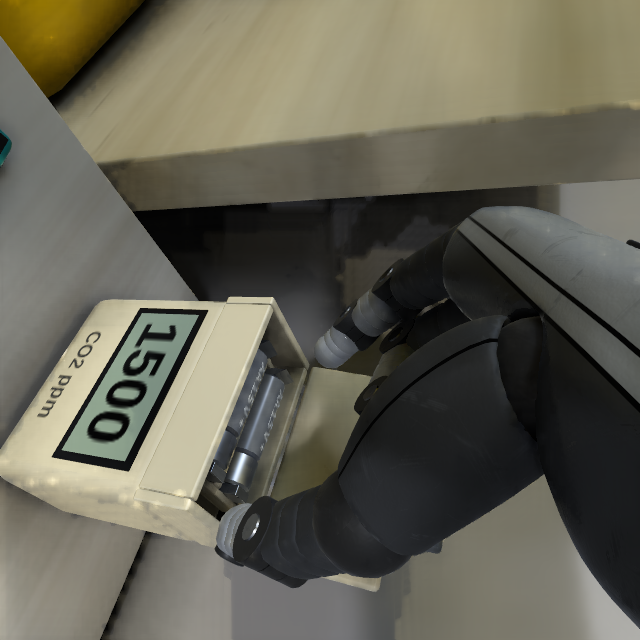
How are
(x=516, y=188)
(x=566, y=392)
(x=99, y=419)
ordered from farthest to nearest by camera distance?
(x=516, y=188), (x=99, y=419), (x=566, y=392)

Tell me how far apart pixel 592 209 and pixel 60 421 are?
35.7 cm

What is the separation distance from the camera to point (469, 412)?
0.081 meters

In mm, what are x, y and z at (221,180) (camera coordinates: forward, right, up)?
(295, -57, 80)

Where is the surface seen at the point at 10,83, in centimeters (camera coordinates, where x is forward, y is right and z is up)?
(20.8, -12.6, 9.6)

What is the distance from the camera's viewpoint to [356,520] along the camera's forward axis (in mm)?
97

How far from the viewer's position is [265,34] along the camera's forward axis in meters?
0.354

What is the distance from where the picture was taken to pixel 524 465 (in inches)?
3.22

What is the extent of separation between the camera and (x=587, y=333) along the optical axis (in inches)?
2.75

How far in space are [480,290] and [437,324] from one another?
5.5 cm

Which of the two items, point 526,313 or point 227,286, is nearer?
point 526,313

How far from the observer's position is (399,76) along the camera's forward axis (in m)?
0.267

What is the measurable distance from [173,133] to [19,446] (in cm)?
19.4

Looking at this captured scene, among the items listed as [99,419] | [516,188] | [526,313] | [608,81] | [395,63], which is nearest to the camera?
[526,313]

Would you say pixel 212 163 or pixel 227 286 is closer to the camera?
pixel 212 163

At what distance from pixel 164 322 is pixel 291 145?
113 millimetres

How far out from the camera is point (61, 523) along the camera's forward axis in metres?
0.237

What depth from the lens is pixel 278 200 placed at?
11.66 inches

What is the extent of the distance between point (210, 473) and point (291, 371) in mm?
74

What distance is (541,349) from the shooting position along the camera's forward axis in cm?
8.0

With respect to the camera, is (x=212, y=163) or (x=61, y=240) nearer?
(x=61, y=240)

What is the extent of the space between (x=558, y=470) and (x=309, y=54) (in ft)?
1.011

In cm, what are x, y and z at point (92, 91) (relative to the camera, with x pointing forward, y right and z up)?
(38.5, -17.1, 17.2)
